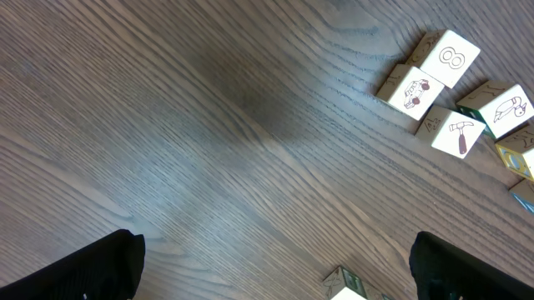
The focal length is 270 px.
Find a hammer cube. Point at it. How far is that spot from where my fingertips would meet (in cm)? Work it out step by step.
Where the fingertips would meet: pixel (265, 246), depth ≈ 9.5 cm
Hammer cube: pixel (449, 130), depth ≈ 20.8 cm
Forward = object depth − fingertip depth = 20.8 − 9.5 = 11.3 cm
Right of the fingertips ≈ 14.1 cm
Down from the fingertips ≈ -4.9 cm
Straight-line distance = √(forward² + right² + down²) = √(11.3² + 14.1² + (-4.9)²) = 18.7 cm
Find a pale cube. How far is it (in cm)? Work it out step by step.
Pixel: (444, 55)
Edge pixels: (420, 41), (465, 71)
Size in pixels = √((465 − 420)² + (71 − 41)²) = 54 px
Real size ≈ 3.9 cm
Depth = focal length × real size / size in pixels = 270 × 3.9 / 54 = 19.5 cm
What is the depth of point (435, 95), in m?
0.198
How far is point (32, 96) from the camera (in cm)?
24.0
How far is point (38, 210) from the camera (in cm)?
28.1
